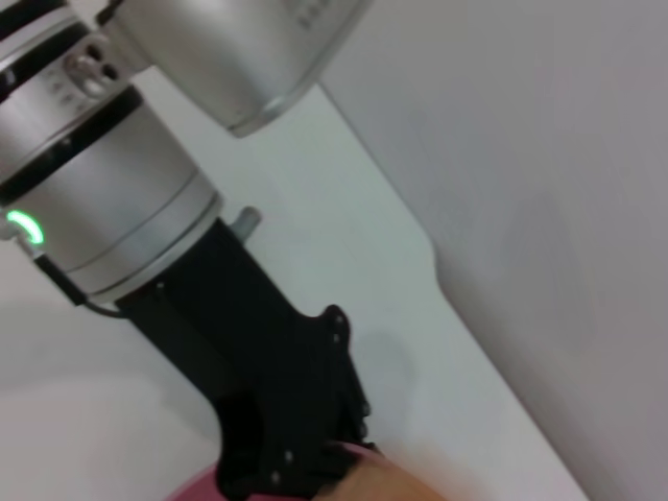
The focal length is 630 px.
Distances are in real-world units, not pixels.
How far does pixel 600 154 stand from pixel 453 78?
0.434 ft

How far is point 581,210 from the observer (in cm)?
41.1

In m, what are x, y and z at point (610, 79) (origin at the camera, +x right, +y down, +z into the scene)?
(0.156, -0.100, 0.370)

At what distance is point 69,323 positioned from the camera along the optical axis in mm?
416

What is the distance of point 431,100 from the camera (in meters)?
0.50

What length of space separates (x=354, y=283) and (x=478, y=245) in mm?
103

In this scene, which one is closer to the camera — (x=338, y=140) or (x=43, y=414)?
(x=43, y=414)

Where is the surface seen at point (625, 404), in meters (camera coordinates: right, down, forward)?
(0.190, 0.102, 0.427)

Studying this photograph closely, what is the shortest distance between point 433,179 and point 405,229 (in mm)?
50

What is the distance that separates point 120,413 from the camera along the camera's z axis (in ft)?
1.27

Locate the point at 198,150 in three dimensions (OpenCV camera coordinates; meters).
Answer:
(-0.121, -0.086, 0.539)

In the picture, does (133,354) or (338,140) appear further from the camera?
(338,140)

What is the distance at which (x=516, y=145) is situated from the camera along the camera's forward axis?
1.445 ft

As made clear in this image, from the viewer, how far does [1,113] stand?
0.21 metres

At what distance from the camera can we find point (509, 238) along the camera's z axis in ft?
1.54

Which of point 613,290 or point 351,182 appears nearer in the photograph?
point 613,290

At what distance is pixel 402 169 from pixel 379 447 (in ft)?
0.81

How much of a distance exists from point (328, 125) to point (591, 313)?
298mm

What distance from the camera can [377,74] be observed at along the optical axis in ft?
1.79

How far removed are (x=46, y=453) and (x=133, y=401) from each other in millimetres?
54

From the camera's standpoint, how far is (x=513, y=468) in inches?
16.87
